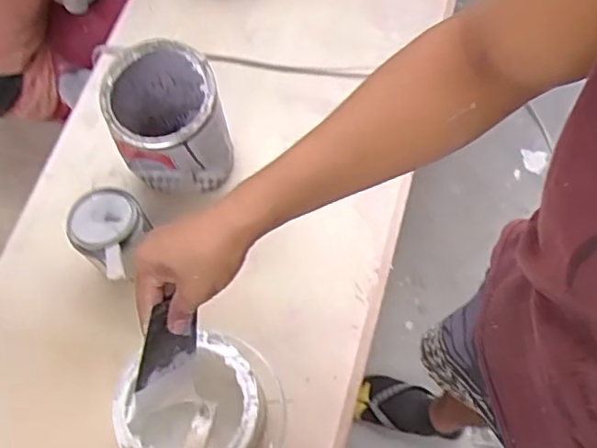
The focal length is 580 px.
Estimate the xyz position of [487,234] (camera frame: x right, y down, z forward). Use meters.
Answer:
(0.494, 0.028, 1.525)

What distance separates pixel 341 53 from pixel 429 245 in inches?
25.04

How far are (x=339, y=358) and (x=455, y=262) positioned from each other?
2.438ft

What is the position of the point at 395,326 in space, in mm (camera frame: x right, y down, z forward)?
(229, 242, 1378)

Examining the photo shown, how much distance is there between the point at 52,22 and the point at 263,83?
457 millimetres

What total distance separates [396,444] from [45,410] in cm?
78.2

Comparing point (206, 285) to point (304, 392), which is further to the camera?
point (304, 392)

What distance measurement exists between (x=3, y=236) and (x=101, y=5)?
54.9 cm

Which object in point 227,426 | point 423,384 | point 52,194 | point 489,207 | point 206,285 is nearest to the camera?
point 206,285

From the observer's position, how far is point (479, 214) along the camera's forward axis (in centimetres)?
151.7

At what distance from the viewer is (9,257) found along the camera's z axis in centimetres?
90.9

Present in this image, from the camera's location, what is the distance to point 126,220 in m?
0.790

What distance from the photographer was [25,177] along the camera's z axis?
1.321 meters

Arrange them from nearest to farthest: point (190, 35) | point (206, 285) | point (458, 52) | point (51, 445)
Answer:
point (458, 52) → point (206, 285) → point (51, 445) → point (190, 35)

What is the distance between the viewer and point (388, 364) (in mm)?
1339

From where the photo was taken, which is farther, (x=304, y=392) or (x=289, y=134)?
(x=289, y=134)

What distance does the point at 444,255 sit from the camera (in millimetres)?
1514

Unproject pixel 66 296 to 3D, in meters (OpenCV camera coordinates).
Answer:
(-0.367, 0.114, 0.921)

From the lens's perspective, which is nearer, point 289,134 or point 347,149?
point 347,149

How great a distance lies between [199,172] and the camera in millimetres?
919

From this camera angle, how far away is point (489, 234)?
1.526 meters

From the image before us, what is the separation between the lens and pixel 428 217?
58.79 inches

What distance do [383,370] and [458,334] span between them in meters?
0.703
